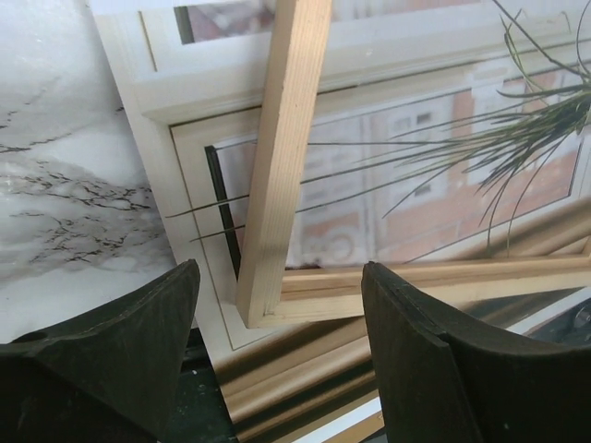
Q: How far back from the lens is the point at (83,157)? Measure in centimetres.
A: About 14.0 cm.
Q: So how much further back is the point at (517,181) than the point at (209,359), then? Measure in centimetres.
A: About 4.1 cm.
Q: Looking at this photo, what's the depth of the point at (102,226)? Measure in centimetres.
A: About 15.2 cm.
